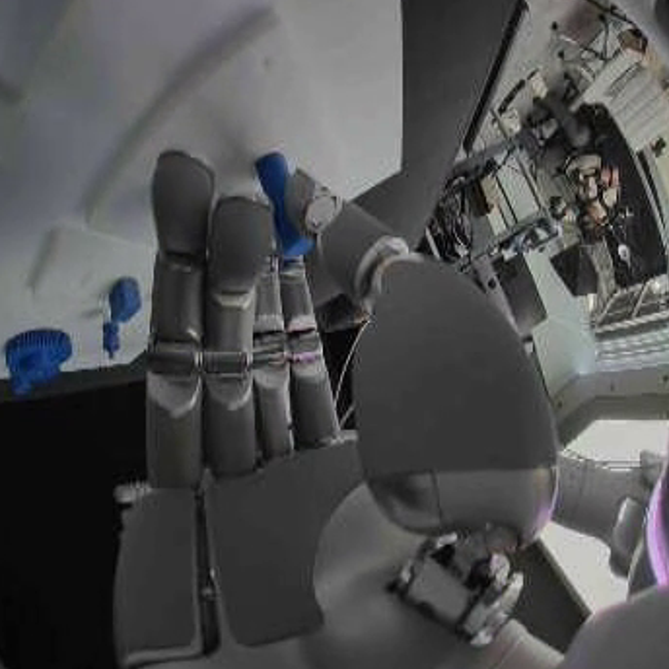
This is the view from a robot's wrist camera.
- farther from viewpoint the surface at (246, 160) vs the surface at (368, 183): The surface at (368, 183)
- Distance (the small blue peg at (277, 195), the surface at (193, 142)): 5 centimeters
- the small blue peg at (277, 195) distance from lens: 12 centimeters
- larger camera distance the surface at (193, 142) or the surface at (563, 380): The surface at (563, 380)
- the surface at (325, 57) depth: 9 centimeters
